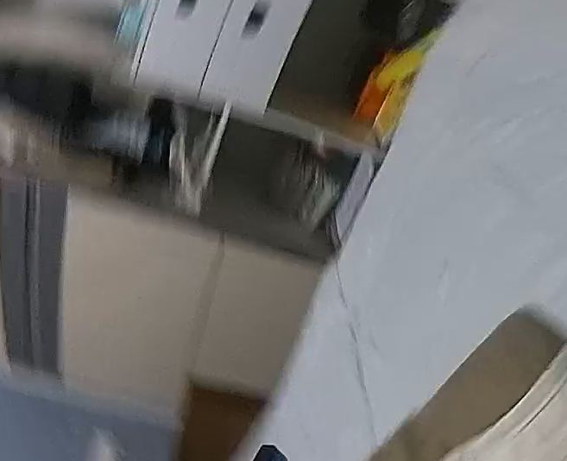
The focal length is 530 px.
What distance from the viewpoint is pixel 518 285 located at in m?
0.40

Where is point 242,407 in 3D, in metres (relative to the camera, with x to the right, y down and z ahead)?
(-0.117, 0.436, 1.289)

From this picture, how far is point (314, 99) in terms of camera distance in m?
1.68

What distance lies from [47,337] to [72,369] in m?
0.18

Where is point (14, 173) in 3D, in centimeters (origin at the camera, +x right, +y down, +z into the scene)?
(-86.6, -20.8, 153.3)

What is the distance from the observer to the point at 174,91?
1.54 metres

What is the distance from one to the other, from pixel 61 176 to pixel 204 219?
0.48 meters

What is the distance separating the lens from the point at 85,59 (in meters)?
1.43

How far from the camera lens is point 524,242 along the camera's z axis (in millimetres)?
416

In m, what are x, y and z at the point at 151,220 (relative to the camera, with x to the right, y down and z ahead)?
(-0.405, -0.040, 1.593)

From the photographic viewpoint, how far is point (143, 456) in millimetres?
1935

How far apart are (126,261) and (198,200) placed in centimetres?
30.0

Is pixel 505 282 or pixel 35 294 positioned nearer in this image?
pixel 505 282

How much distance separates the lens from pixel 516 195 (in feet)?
1.47

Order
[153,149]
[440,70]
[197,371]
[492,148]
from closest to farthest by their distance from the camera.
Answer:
[492,148] → [440,70] → [153,149] → [197,371]

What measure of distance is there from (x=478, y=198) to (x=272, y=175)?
144.0cm

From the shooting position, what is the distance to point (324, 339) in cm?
90.9

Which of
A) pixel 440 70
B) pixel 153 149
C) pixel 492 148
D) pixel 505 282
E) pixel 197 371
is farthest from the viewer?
pixel 197 371

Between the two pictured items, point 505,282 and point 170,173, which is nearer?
point 505,282

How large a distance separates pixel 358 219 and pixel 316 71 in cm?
109.0

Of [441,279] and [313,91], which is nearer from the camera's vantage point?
[441,279]

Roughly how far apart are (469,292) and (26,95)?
1416 millimetres

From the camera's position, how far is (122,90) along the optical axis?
152.8 centimetres
